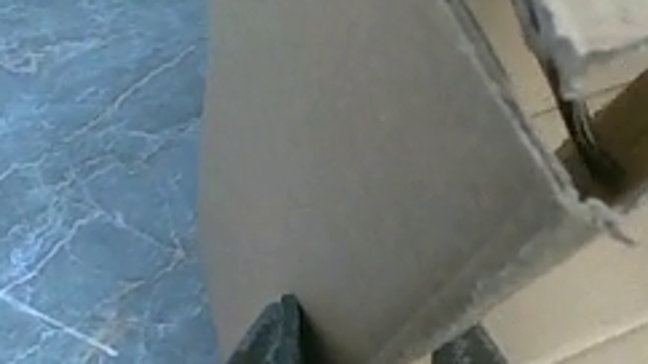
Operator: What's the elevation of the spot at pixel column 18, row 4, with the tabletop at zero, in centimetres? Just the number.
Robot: 0.0
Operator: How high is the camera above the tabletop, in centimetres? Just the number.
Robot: 24.3
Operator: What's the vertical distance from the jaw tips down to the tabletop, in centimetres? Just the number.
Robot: 9.7
